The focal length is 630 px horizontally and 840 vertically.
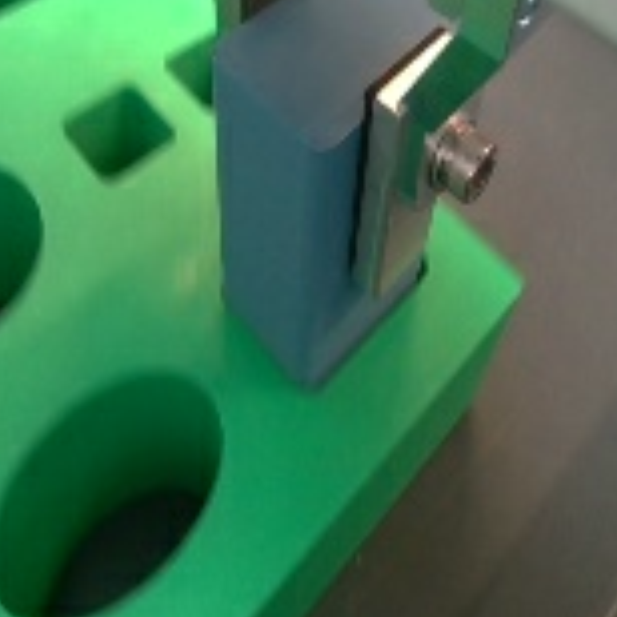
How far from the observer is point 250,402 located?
0.156 meters

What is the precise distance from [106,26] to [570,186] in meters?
0.200

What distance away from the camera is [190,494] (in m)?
0.195

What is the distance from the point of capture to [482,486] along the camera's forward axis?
0.683ft

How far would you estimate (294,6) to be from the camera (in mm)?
133

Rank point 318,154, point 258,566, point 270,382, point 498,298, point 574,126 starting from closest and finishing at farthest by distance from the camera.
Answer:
point 318,154 → point 258,566 → point 270,382 → point 498,298 → point 574,126

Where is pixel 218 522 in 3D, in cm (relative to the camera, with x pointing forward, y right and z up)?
(14.0, -2.0, -3.6)

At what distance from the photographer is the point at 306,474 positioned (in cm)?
14.8

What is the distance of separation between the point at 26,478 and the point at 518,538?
0.147 m

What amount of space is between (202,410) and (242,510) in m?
0.030

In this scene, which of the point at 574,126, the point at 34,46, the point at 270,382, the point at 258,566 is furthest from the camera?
the point at 574,126

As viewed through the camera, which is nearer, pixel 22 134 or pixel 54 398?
pixel 54 398

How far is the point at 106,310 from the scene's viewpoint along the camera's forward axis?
163 mm

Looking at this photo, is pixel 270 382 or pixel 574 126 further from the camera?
pixel 574 126

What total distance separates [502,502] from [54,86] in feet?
0.585

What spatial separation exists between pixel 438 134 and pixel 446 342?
0.068 meters

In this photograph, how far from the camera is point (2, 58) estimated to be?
204 mm

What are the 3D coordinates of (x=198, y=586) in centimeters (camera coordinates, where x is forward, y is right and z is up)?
(13.3, -2.4, -4.5)

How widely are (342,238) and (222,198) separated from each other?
0.100 feet

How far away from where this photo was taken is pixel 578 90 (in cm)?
31.5

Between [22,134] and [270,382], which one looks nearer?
[270,382]

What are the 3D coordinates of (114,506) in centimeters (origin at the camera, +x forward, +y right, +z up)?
(18.7, -5.9, -4.5)

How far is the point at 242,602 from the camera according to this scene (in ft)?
0.436
